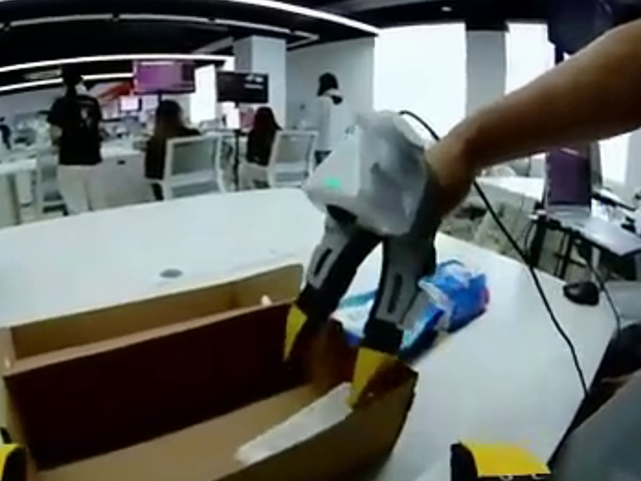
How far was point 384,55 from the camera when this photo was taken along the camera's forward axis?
565.0 centimetres

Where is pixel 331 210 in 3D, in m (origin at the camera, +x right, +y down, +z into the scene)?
(0.008, -0.020, 0.263)

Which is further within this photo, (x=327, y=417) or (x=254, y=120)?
(x=254, y=120)

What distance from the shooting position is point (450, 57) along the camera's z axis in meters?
4.903

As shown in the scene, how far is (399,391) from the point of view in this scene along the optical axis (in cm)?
26.4

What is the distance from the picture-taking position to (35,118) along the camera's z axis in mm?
4928

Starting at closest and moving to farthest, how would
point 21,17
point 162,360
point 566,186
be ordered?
1. point 162,360
2. point 566,186
3. point 21,17

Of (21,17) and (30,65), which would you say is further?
(30,65)

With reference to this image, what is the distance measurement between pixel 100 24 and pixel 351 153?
21.189 feet

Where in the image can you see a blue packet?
(436, 294)

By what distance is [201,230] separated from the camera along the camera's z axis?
2.886 feet

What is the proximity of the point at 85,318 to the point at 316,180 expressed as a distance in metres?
0.319

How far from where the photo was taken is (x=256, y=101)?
13.269 feet

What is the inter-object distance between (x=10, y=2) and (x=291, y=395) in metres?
5.449

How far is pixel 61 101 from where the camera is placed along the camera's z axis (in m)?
2.263

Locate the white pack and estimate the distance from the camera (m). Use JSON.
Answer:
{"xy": [287, 426], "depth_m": 0.246}

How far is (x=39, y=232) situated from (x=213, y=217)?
479 millimetres

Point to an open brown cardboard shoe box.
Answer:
(190, 478)

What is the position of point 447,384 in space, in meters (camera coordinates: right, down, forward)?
(0.150, 0.157, 0.405)

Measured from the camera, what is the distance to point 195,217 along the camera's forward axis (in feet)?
3.235
